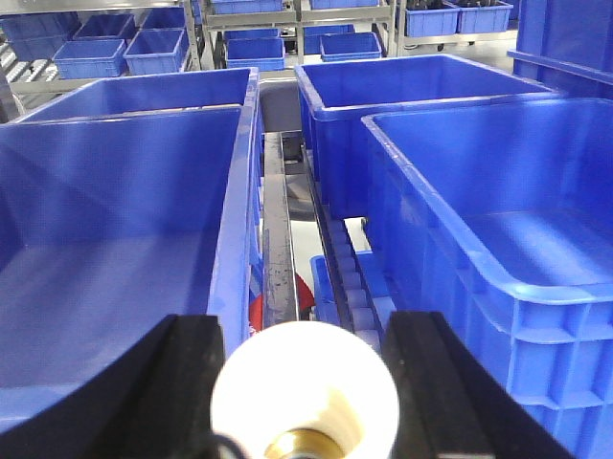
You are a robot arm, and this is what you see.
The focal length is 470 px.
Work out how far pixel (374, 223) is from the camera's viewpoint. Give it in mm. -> 624 millimetres.
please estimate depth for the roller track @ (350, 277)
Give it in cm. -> 55.2 centimetres.
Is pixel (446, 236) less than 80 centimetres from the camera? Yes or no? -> Yes.
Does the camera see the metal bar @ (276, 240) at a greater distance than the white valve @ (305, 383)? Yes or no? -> Yes.
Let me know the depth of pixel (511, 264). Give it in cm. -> 57.5 centimetres.
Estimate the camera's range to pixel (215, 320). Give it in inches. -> 4.4 inches.
